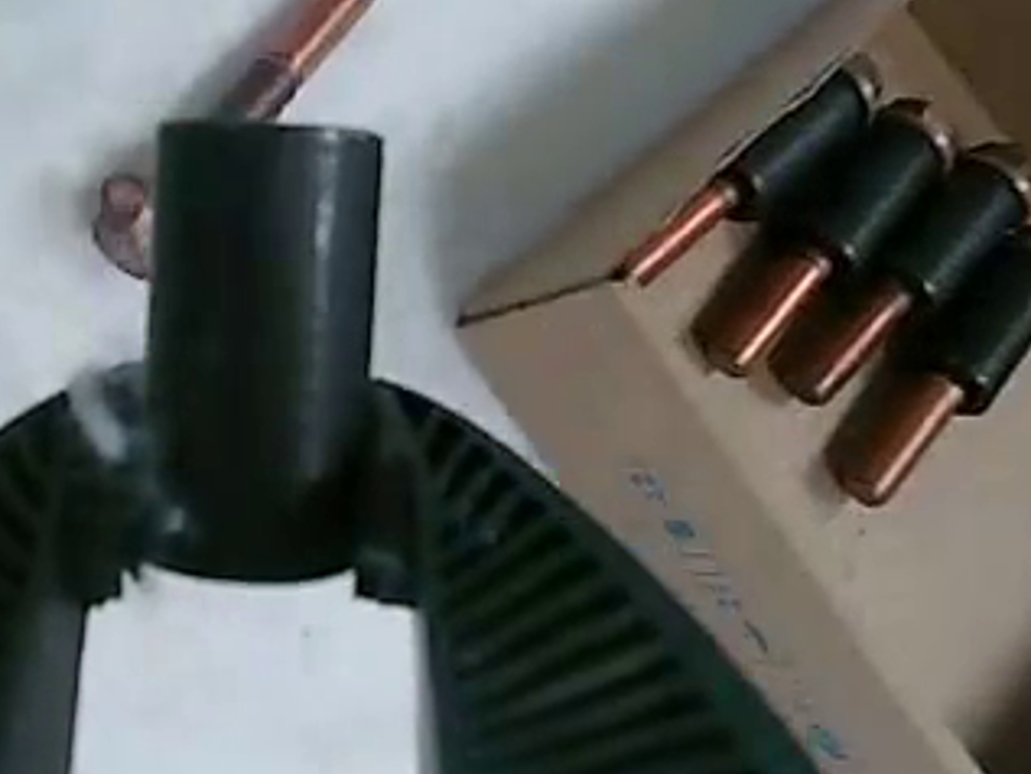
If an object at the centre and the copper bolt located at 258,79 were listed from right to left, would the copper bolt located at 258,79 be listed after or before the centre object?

after

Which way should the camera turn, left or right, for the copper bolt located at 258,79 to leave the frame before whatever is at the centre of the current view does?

right

